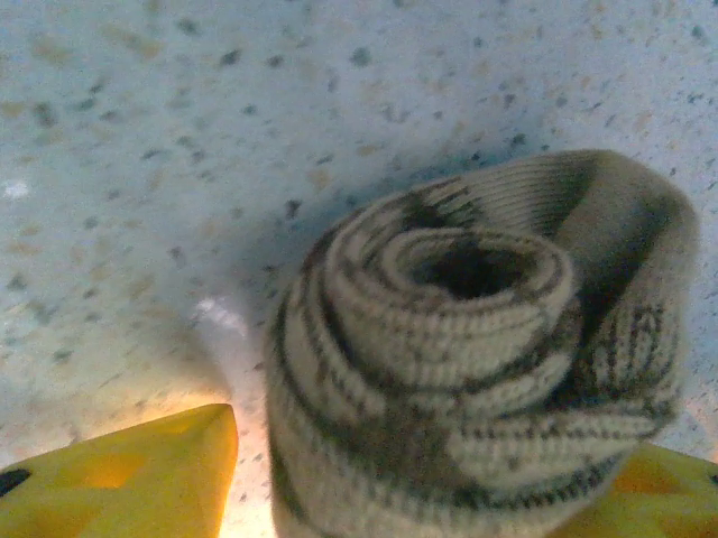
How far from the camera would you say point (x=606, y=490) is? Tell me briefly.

0.058 metres.

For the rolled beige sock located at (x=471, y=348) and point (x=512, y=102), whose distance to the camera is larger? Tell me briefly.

Point (x=512, y=102), it's more distant.

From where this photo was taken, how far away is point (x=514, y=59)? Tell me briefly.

Looks like 0.074 metres.

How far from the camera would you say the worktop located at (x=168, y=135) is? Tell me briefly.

I'd say 0.063 metres.

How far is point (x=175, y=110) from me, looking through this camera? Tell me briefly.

Its depth is about 0.062 metres.

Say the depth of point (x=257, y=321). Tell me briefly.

It's roughly 0.084 metres from the lens.

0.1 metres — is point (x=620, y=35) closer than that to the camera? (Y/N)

Y

